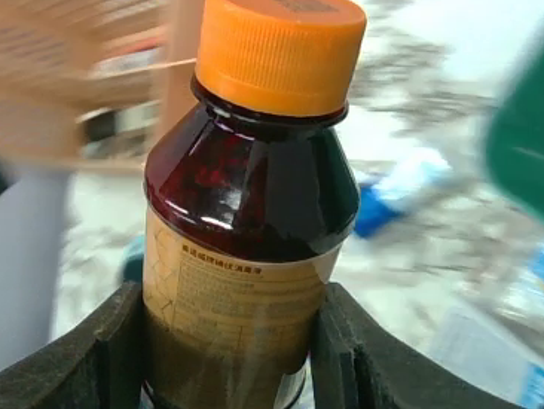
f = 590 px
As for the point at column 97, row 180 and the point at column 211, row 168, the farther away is the point at column 97, row 180.
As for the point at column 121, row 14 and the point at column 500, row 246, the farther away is the point at column 121, row 14.
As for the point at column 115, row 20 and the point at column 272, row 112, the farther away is the point at column 115, row 20.
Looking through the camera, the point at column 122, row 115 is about 57.1 cm away.
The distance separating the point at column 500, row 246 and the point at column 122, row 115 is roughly 37.5 cm.
